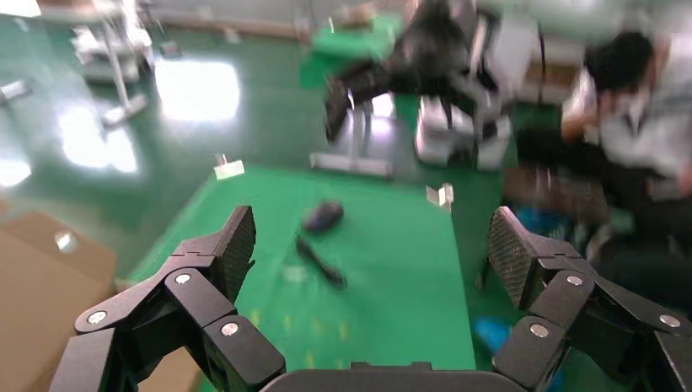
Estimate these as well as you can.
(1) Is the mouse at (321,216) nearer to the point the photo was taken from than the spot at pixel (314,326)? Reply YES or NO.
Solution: NO.
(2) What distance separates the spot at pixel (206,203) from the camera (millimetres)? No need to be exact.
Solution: 705 mm, roughly.
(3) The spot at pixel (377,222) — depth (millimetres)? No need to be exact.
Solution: Approximately 670 mm.
